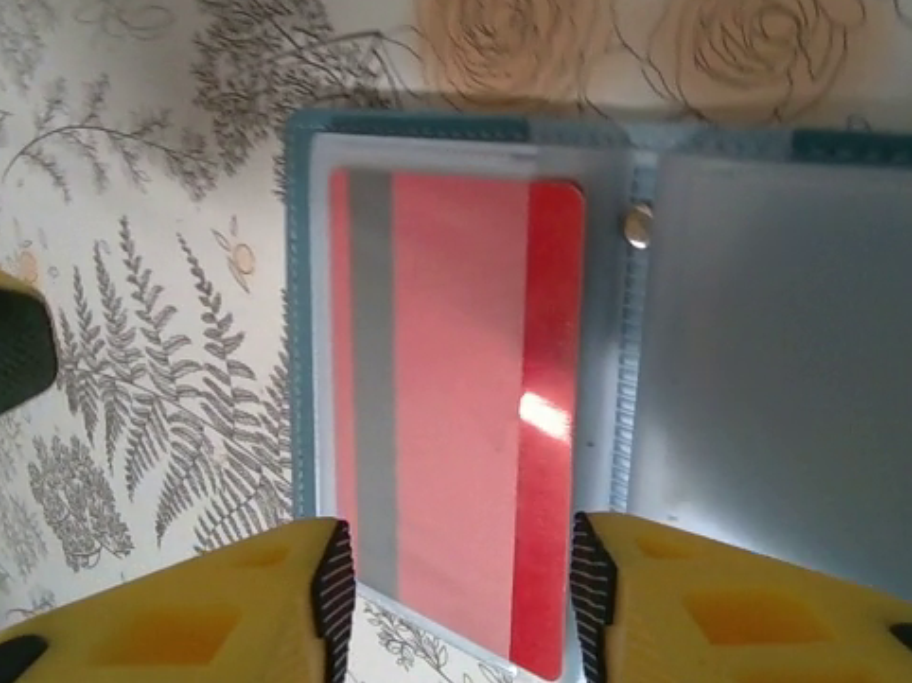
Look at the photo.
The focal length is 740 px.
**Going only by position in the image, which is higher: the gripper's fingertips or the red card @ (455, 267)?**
the red card @ (455, 267)

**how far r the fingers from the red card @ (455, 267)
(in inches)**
~1.8 inches

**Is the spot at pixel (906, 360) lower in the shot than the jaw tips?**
no

